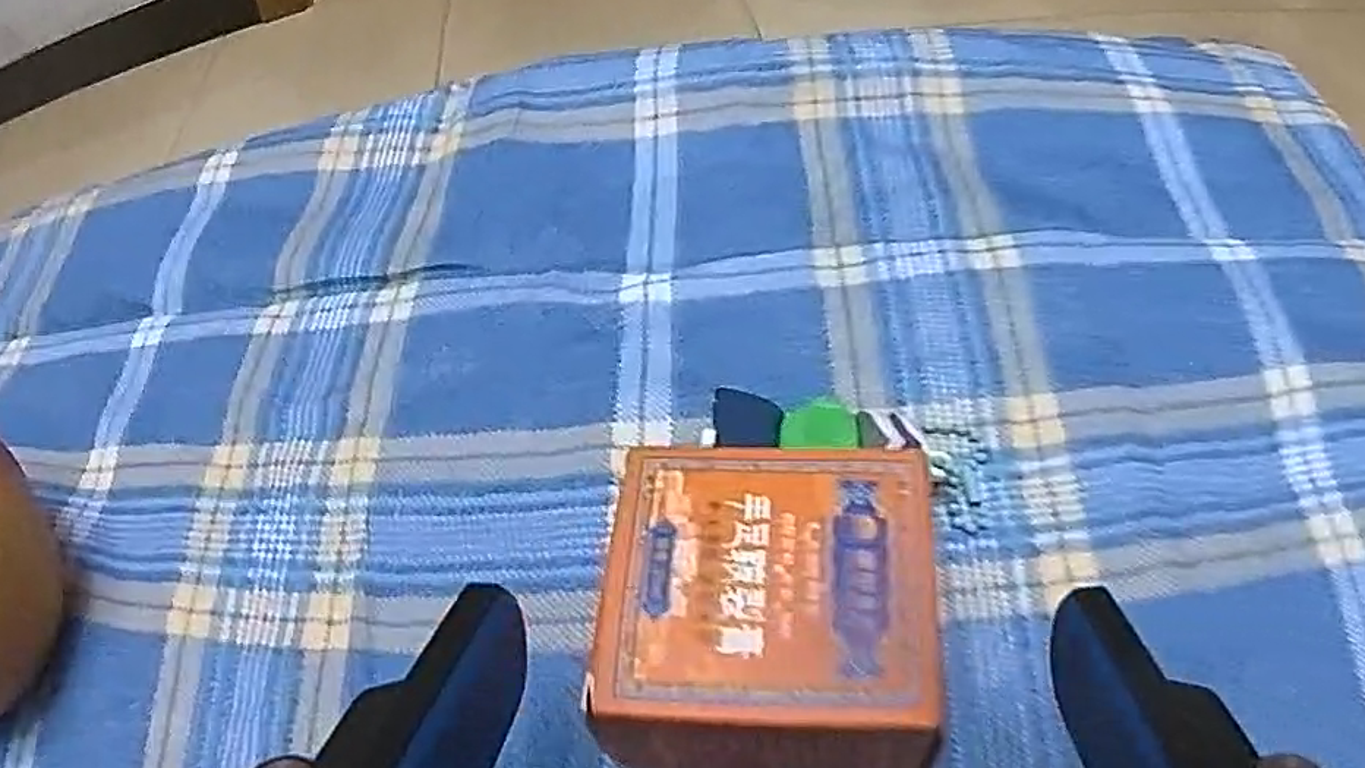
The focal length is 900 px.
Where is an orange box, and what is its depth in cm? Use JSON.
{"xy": [763, 647], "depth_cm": 11.7}
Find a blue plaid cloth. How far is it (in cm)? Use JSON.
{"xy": [299, 381], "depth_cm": 19.9}
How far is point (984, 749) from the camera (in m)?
0.148
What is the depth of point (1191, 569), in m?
0.169
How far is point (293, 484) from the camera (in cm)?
18.2
